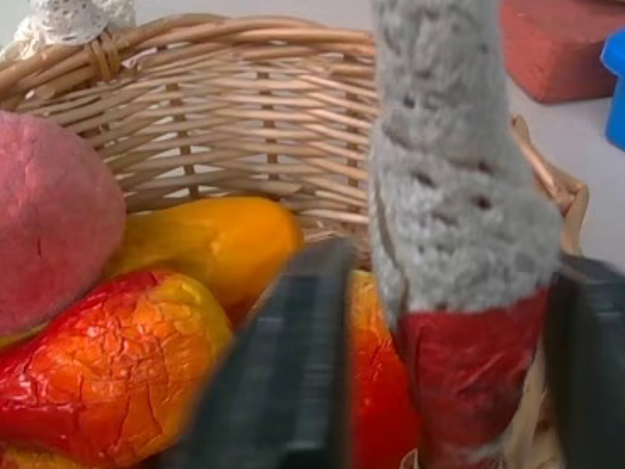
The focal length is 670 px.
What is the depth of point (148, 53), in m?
0.223
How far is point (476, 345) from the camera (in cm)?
7.2
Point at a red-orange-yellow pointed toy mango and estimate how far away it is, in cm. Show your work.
Position in the image: (90, 371)
Edges: (4, 442), (225, 313)
Apparent size = sqrt((225 - 4)^2 + (442 - 313)^2) = 256 px
Actual size: about 5.9 cm
Distance = focal length * actual size / apparent size = 670 * 5.9 / 256 = 15.4 cm
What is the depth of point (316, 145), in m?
0.257
